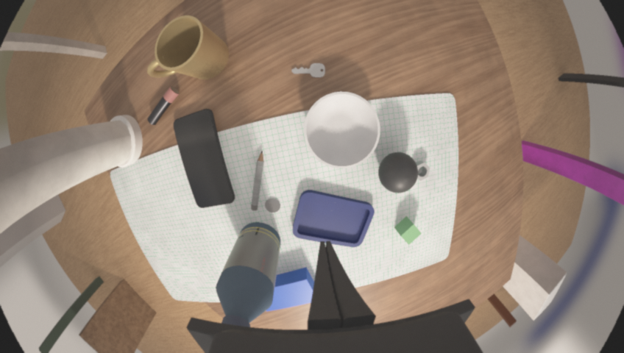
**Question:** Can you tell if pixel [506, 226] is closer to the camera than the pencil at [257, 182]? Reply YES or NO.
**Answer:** NO

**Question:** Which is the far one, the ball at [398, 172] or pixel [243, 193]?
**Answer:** pixel [243, 193]

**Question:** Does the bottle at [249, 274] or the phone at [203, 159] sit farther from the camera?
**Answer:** the phone

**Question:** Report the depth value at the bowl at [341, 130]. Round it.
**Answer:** 11 in

